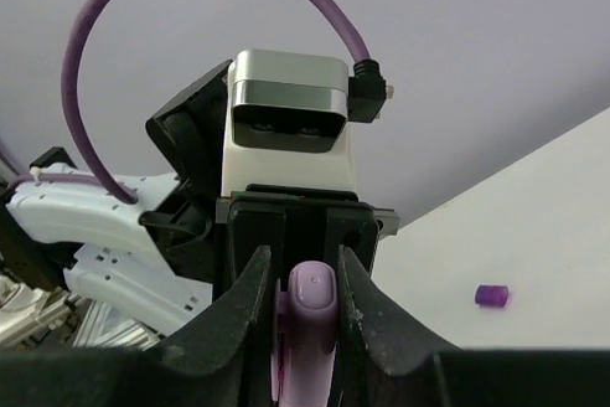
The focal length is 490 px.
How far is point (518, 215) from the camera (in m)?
0.63
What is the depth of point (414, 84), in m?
0.72
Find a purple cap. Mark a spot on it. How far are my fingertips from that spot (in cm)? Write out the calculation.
Where the fingertips would meet: pixel (306, 261), depth ≈ 14.9 cm
Purple cap: pixel (491, 295), depth ≈ 53.7 cm
Ahead = object depth - fingertip depth = 53.7 - 14.9 = 38.8 cm
Right of the fingertips ≈ 20.1 cm
Down from the fingertips ≈ 9.3 cm
Distance = √(ahead² + right² + down²) = √(38.8² + 20.1² + 9.3²) = 44.7 cm
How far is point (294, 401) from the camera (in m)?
0.14
